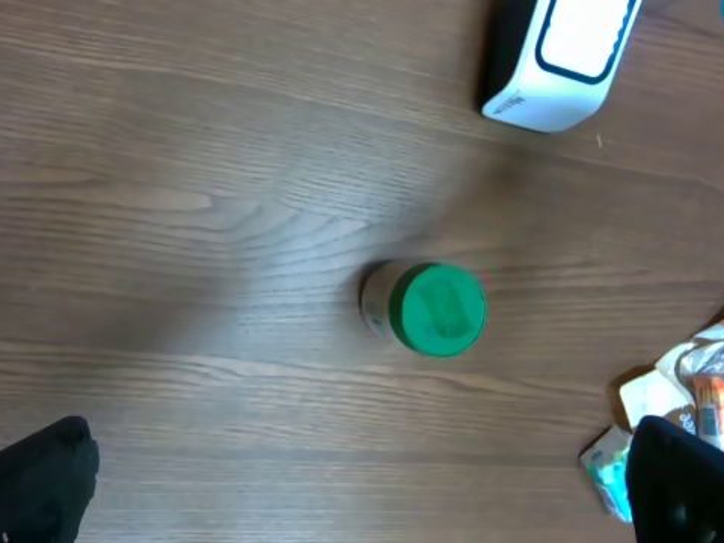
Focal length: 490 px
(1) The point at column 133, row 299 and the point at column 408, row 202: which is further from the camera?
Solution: The point at column 408, row 202
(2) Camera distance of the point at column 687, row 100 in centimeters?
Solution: 52 cm
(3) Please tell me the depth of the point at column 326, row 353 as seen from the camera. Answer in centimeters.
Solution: 40 cm
